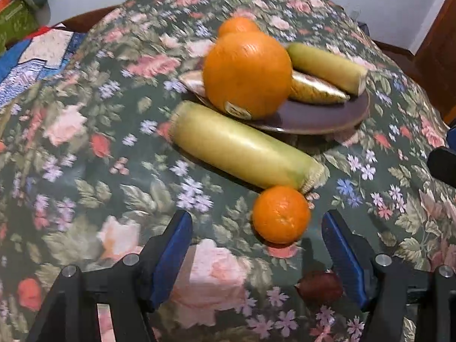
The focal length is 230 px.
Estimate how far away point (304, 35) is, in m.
0.368
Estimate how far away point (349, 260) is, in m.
0.076
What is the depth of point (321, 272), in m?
0.124
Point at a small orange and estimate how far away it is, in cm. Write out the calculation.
Pixel: (281, 211)
Edge pixels: (264, 239), (296, 190)
Size in pixels = sqrt((296 - 264)**2 + (239 - 190)**2) = 59 px
Actual size ~ 3.6 cm
Distance from the camera = focal length * actual size / size in pixels = 230 * 3.6 / 59 = 14.0 cm
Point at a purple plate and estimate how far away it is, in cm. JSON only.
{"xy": [294, 117], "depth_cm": 20.9}
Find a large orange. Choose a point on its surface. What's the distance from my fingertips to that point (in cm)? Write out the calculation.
Where the fingertips would meet: pixel (258, 214), depth ~ 13.1 cm
Large orange: pixel (248, 68), depth ~ 13.9 cm
Ahead = object depth - fingertip depth = 13.9 - 13.1 = 0.8 cm
Right of the fingertips ~ -0.6 cm
Down from the fingertips ~ -8.9 cm
Total distance = sqrt(ahead**2 + right**2 + down**2) = sqrt(0.8**2 + (-0.6)**2 + (-8.9)**2) = 9.0 cm
